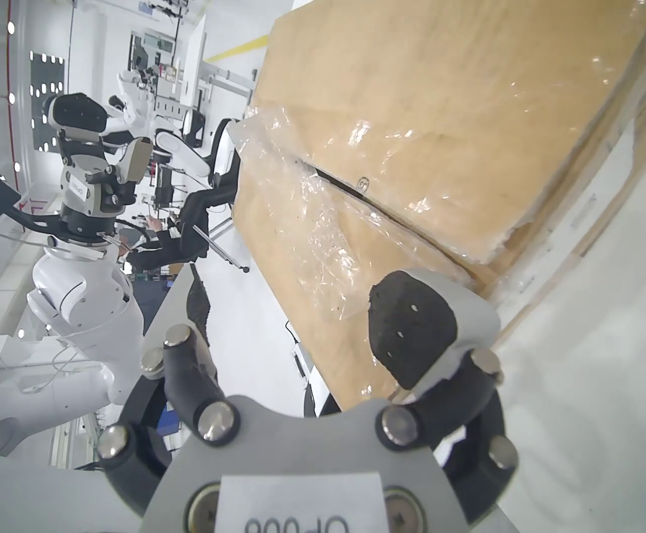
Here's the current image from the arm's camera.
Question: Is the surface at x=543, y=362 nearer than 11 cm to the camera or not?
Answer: no

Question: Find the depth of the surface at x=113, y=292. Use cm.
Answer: 33.6

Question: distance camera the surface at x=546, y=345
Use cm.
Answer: 18.1

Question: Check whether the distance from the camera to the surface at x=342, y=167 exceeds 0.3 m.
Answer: no

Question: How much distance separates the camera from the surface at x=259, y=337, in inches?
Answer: 83.6

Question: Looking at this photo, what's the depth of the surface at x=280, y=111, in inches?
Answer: 8.5

